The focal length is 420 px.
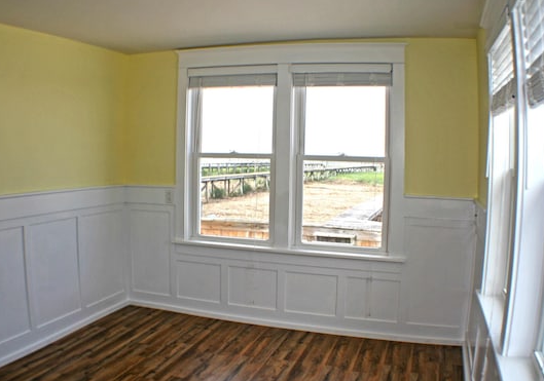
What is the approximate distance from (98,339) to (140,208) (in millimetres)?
1291

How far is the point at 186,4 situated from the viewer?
8.82 feet

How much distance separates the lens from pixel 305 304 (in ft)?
12.7

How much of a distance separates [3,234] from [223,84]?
220cm

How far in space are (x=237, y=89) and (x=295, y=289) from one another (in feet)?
6.28

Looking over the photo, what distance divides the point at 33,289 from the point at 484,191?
347 cm

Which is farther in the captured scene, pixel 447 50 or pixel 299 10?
pixel 447 50

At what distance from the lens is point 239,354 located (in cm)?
337

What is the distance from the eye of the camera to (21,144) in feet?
10.6

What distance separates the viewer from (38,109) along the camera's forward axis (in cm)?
336

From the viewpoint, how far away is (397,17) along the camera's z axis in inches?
117

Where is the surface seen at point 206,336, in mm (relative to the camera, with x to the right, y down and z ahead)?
(-570, 1257, 3682)

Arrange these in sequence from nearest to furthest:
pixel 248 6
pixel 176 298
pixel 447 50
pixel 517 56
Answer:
pixel 517 56 → pixel 248 6 → pixel 447 50 → pixel 176 298

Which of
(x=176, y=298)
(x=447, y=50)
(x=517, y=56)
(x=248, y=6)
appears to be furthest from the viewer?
(x=176, y=298)

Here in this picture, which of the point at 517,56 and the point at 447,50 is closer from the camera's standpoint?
the point at 517,56

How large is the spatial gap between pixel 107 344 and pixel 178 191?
58.3 inches

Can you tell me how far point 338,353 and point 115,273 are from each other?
2282 mm

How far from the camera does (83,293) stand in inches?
151

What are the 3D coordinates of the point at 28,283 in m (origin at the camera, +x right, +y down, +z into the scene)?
(-1.92, 0.74, 3.29)

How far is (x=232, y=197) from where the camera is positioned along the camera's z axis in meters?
4.07

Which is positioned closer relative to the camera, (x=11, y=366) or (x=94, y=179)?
(x=11, y=366)

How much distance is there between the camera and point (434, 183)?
3567 millimetres

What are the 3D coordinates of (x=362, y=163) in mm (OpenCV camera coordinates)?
(785, -234, 3729)
